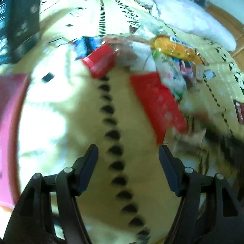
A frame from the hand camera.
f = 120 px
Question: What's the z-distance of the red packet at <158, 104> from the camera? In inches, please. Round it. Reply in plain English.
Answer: The red packet at <158, 104> appears at a camera distance of 6 in.

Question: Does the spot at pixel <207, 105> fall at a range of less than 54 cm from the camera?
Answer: Yes.

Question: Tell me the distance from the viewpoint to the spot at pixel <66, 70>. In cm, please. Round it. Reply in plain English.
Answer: Looking through the camera, the spot at pixel <66, 70> is about 15 cm away.

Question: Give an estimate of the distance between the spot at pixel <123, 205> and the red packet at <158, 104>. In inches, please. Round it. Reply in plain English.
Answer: Measured point to point, the spot at pixel <123, 205> and the red packet at <158, 104> are 6 in apart.

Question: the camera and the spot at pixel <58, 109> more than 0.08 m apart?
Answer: Yes.

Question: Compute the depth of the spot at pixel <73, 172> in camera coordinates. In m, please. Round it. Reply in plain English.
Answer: The range from the camera to the spot at pixel <73, 172> is 0.07 m.

